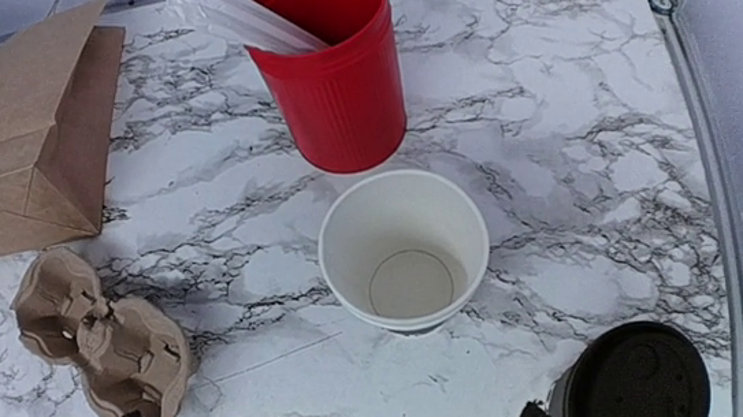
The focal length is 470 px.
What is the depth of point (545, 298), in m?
0.332
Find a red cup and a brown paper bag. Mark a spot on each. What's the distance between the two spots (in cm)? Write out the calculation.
Red cup: pixel (340, 99), depth ≈ 32.1 cm
Brown paper bag: pixel (4, 156), depth ≈ 36.8 cm
Difference across the image ≈ 31.0 cm
Depth difference = 36.8 − 32.1 = 4.7 cm
Total distance = √(difference across the image² + depth difference²) = √(31.0² + 4.7²) = 31.4 cm
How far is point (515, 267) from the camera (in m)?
0.348
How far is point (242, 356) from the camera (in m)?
0.363
